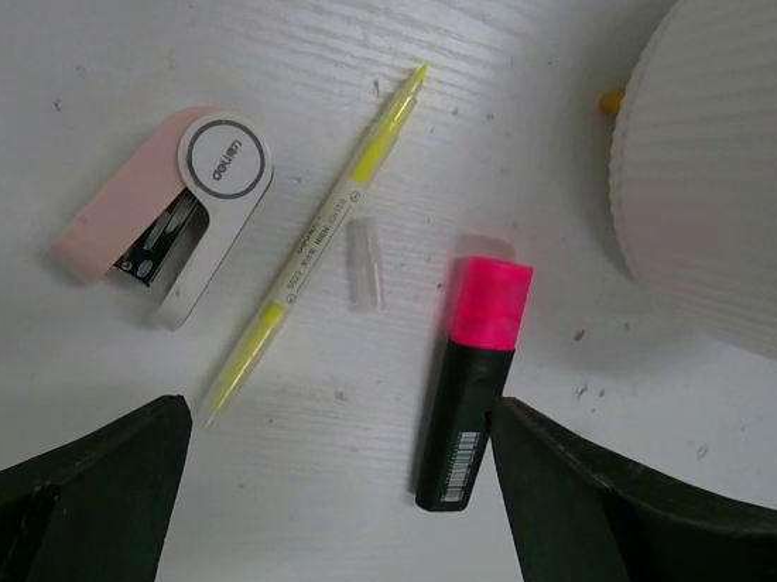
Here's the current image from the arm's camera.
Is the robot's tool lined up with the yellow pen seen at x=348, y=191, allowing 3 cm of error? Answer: yes
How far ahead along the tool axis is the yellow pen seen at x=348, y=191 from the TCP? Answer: 7.9 cm.
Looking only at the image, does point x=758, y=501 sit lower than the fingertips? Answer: Yes.
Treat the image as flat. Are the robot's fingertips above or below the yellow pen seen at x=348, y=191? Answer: Below.
